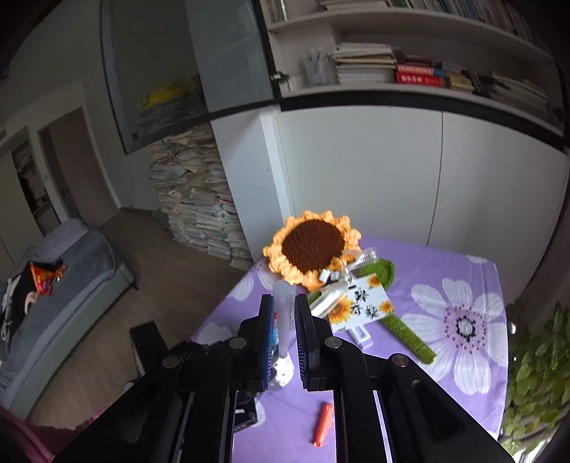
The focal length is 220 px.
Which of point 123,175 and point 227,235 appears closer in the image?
point 227,235

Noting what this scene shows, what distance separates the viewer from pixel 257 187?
80.9cm

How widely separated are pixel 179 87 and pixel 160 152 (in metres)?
0.974

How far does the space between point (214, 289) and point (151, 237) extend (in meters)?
1.176

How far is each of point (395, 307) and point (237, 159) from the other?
0.709 meters

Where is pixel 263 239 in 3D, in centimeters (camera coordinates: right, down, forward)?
(-8.7, -1.6, 97.9)

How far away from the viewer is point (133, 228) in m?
2.196

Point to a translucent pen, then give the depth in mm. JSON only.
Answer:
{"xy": [284, 313], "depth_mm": 126}

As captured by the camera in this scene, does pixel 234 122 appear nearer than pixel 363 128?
No

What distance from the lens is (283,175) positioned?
788 mm

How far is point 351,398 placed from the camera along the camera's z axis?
0.051 metres

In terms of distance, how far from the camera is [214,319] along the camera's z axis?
1.353ft

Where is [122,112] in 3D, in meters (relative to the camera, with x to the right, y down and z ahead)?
(-0.305, -0.249, 0.276)

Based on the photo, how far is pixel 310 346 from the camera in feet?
0.254

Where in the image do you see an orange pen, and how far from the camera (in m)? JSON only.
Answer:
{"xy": [322, 424], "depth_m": 0.222}

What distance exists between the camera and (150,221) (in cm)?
222.5

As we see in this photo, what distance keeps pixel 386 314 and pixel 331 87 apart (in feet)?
2.043

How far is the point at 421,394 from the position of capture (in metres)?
0.049

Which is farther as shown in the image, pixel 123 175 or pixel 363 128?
pixel 123 175
